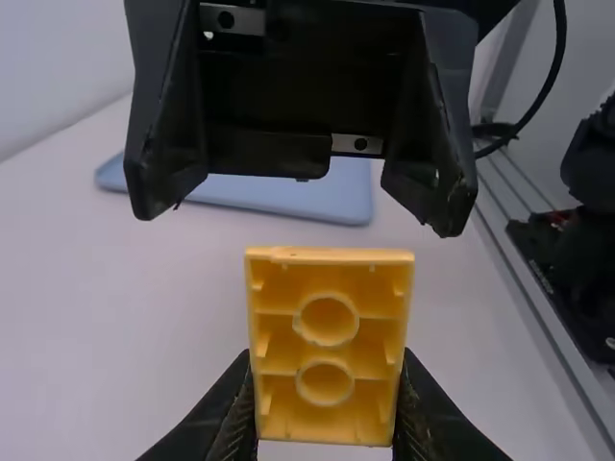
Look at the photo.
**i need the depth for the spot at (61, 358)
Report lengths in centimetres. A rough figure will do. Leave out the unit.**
29

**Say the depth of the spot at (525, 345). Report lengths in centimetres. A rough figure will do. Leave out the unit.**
36

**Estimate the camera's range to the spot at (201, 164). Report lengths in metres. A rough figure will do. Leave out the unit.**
0.14

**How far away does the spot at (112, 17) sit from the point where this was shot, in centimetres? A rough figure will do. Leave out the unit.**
73

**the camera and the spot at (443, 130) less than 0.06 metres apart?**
no

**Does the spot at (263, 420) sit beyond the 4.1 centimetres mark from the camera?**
yes

